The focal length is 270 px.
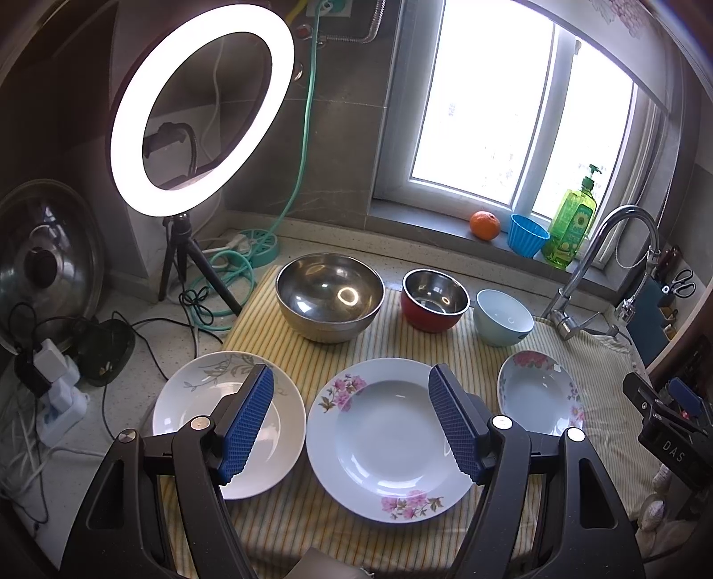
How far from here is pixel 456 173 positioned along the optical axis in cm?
62.0

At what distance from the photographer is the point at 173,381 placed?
27.0 cm

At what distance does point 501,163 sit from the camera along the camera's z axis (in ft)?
1.866

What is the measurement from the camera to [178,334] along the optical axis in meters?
0.387

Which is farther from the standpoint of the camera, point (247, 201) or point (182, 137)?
point (247, 201)

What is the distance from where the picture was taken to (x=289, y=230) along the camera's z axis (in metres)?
0.625

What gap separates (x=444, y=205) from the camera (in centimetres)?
64.4

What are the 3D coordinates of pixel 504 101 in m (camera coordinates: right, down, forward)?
(0.370, -0.471, 0.461)

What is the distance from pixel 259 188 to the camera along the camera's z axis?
0.579m

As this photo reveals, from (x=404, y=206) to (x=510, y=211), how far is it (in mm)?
291

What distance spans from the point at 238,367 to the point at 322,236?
38.8 centimetres

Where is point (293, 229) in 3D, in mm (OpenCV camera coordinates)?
(-137, -158, 622)

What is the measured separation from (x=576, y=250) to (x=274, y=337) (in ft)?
2.404

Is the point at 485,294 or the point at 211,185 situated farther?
the point at 485,294

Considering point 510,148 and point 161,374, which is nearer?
point 161,374

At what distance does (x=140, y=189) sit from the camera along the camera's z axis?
189mm

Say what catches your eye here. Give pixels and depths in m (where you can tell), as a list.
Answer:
- pot lid (45,263)
- tripod (180,236): 0.330 m
- large steel bowl (330,296): 0.403 m
- striped yellow cloth (401,343): 0.393 m
- white leaf-patterned plate (210,397): 0.290 m
- pale blue bowl (504,321)

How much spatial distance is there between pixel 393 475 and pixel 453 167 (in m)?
0.671
